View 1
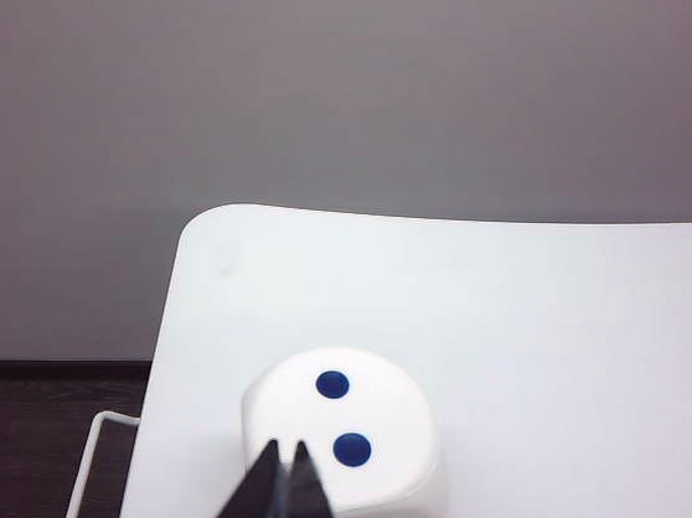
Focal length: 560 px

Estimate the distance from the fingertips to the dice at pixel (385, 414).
Roughly 146mm.

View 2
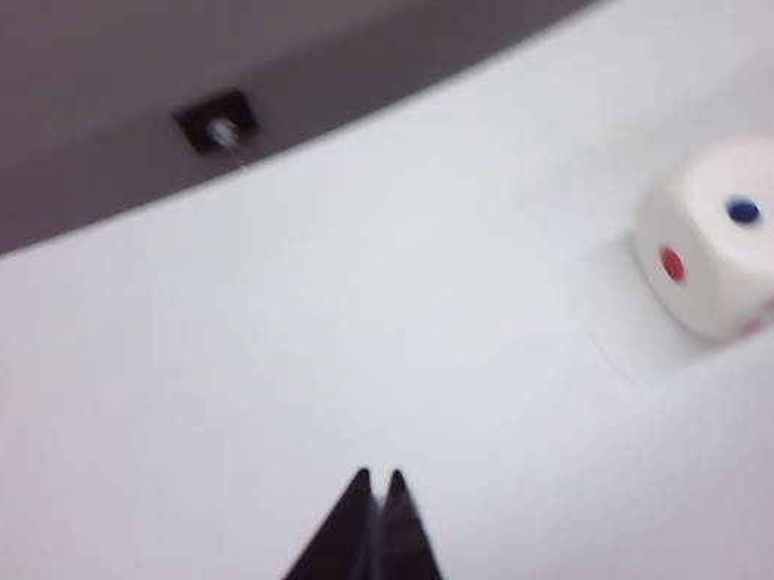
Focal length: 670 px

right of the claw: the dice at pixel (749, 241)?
Yes.

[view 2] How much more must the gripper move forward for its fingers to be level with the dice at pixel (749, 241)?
Roughly 199mm.

